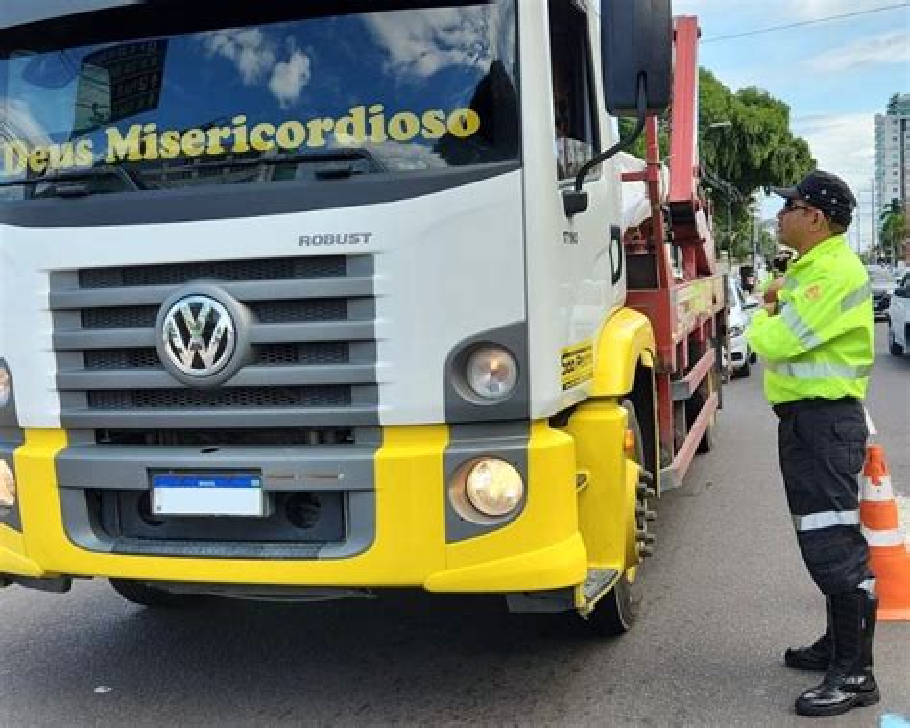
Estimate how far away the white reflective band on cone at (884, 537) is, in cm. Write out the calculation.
Opposite edges: (865, 538), (905, 538)
Real size ≈ 17.7 cm
Apparent size = 905 - 865 = 40 px
Focal length ≈ 1080 px
Distance = focal length * real size / apparent size = 1080 * 17.7 / 40 = 477.9 cm
